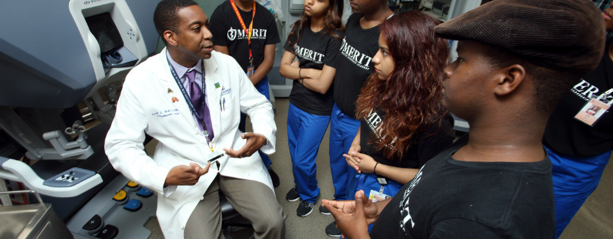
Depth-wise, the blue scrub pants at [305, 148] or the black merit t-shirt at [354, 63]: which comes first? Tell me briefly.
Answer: The black merit t-shirt is in front.
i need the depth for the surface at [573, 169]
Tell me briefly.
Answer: The camera is 1.50 metres from the surface at [573, 169].
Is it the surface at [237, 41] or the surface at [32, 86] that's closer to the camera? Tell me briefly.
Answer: The surface at [32, 86] is closer.
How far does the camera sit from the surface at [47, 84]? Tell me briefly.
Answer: Depth: 1.35 metres.
